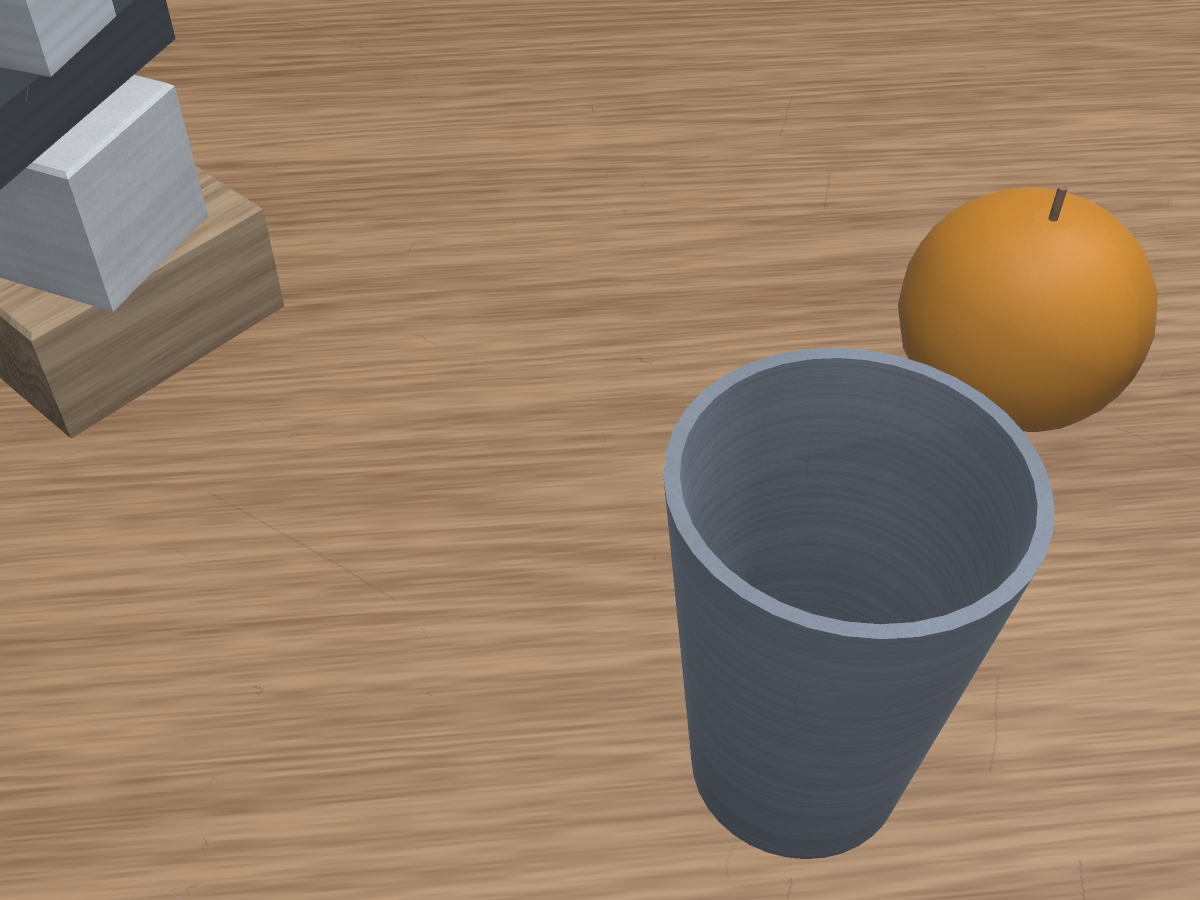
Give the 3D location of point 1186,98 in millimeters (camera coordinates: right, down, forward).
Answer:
(225, -135, 517)

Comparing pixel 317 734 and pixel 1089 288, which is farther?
pixel 1089 288

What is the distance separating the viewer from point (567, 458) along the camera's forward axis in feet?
1.27

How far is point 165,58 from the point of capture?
20.98 inches

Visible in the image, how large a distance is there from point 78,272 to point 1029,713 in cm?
27.0

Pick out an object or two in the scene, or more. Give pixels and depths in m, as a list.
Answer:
- cup [848, 539]: 0.301 m

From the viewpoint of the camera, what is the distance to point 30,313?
0.37m

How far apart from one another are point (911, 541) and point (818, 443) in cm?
3.1

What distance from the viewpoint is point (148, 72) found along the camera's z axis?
1.726 ft

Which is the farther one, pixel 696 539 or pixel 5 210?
pixel 5 210

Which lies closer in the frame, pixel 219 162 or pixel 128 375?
pixel 128 375

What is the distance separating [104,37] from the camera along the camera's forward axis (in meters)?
0.35

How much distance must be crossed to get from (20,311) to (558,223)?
0.579 feet

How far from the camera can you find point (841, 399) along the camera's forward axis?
0.28m

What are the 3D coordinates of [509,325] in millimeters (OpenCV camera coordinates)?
(-29, -39, 427)

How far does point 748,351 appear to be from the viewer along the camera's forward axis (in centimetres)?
41.9

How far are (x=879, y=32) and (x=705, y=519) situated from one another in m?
0.34

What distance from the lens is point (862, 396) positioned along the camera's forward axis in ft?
0.90
